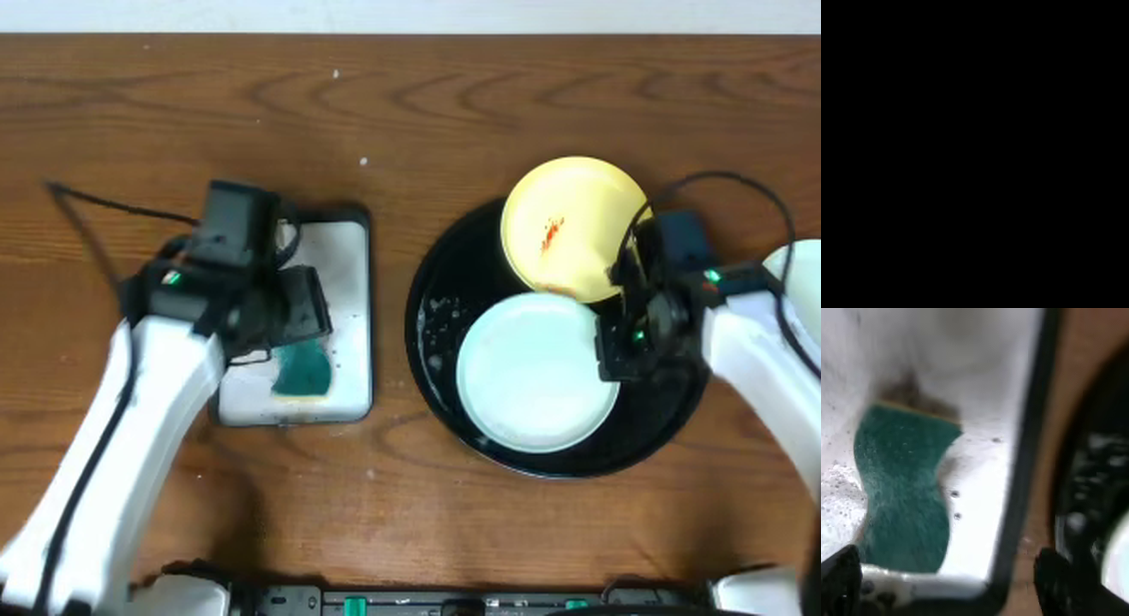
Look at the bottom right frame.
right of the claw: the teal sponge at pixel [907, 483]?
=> no
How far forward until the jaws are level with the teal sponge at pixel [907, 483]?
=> 0.10 meters
